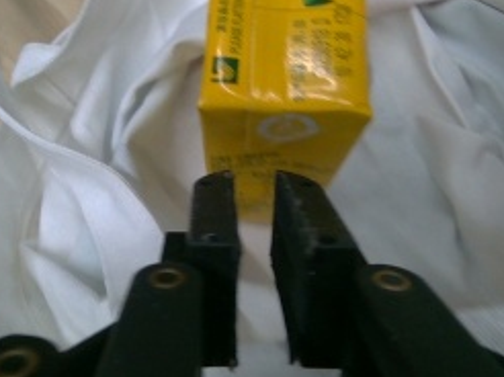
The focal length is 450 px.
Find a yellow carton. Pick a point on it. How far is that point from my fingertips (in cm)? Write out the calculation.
Where the fingertips would meet: pixel (243, 200), depth ≈ 11.2 cm
Yellow carton: pixel (285, 111), depth ≈ 10.1 cm
Forward = object depth - fingertip depth = 10.1 - 11.2 = -1.1 cm
Right of the fingertips ≈ 0.9 cm
Down from the fingertips ≈ -2.1 cm
Straight-line distance = √(forward² + right² + down²) = √((-1.1)² + 0.9² + (-2.1)²) = 2.5 cm
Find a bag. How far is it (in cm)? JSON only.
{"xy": [488, 187], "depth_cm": 18.3}
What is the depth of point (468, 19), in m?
0.20
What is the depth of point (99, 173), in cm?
15.9
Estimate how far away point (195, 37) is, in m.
0.18
